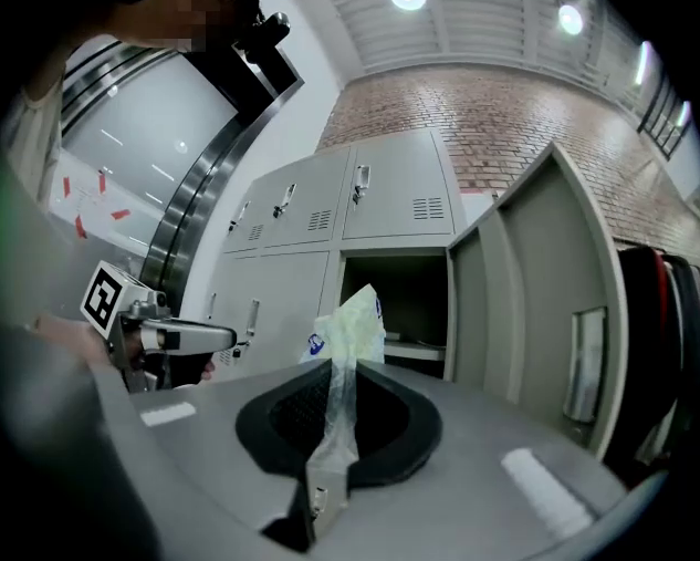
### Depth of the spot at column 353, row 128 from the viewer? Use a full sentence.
The spot at column 353, row 128 appears at a camera distance of 1240 millimetres.

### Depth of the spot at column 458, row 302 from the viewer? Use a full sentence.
The spot at column 458, row 302 appears at a camera distance of 279 millimetres.

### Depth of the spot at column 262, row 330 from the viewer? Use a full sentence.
The spot at column 262, row 330 appears at a camera distance of 428 millimetres.

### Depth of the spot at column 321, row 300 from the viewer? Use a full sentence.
The spot at column 321, row 300 appears at a camera distance of 390 millimetres.

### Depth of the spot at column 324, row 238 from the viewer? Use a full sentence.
The spot at column 324, row 238 appears at a camera distance of 440 millimetres.

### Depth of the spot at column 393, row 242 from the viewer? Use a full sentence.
The spot at column 393, row 242 appears at a camera distance of 366 millimetres.

